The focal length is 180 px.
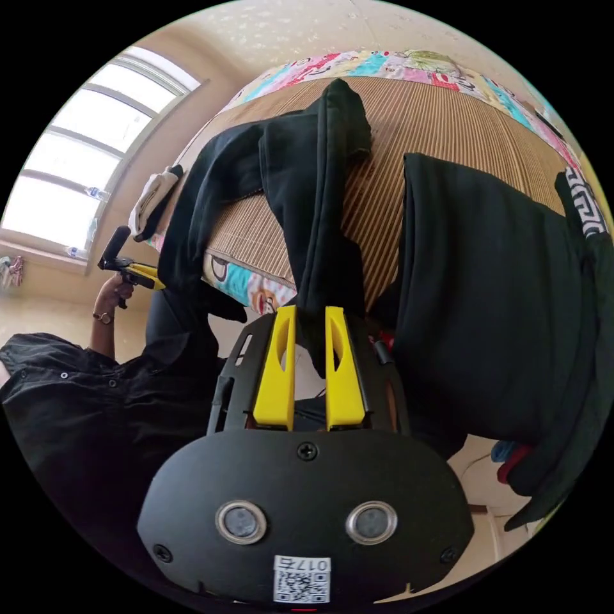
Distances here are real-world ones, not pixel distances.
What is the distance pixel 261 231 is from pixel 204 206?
206mm

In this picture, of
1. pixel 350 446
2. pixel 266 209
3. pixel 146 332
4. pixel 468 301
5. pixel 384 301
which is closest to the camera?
pixel 350 446

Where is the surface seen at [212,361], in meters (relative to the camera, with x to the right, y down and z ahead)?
(-0.299, 0.146, 0.501)

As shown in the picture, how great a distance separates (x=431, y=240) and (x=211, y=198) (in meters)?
0.48

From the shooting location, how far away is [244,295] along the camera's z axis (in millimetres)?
354

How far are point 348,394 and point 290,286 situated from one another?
0.24 m

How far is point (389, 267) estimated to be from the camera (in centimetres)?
24.1

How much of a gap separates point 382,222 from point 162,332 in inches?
25.64

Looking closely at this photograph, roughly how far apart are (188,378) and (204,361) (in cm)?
7.9

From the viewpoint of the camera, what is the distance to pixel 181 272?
0.42 meters

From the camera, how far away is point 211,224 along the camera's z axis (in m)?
0.39

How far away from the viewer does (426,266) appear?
0.486ft

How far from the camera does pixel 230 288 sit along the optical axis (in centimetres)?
37.4

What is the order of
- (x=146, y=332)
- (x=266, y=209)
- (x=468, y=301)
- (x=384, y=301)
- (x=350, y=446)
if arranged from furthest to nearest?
(x=146, y=332) > (x=266, y=209) > (x=384, y=301) > (x=468, y=301) > (x=350, y=446)

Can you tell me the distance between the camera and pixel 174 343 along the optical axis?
1.456 feet

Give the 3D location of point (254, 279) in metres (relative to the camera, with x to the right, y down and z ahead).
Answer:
(-0.103, -0.067, 0.331)

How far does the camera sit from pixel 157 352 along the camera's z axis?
41.0 centimetres

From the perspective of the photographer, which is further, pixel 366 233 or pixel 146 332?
pixel 146 332

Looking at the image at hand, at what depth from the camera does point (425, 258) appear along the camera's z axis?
5.84 inches

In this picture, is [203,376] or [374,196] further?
[203,376]

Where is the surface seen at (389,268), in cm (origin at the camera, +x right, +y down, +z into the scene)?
(11.9, -6.6, 24.1)

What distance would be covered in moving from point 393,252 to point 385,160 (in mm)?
211
